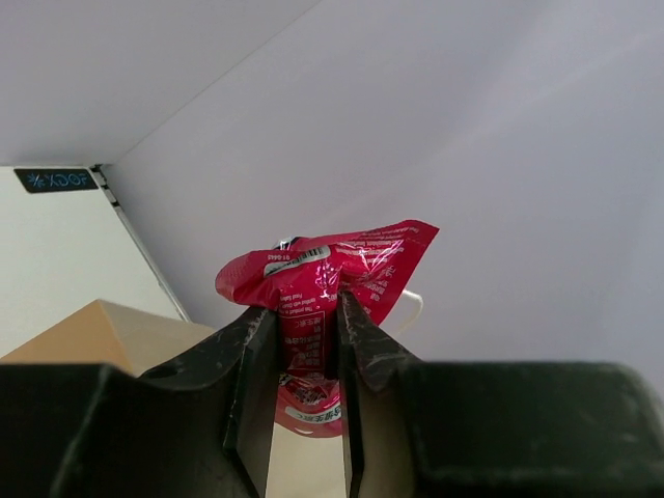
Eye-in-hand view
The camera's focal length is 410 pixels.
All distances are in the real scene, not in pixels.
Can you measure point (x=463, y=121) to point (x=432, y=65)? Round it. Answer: 3 inches
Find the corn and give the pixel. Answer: not visible
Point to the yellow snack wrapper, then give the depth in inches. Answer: can't see any yellow snack wrapper
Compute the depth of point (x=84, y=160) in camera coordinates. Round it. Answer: 22 inches
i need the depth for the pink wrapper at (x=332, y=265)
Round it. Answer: 5 inches
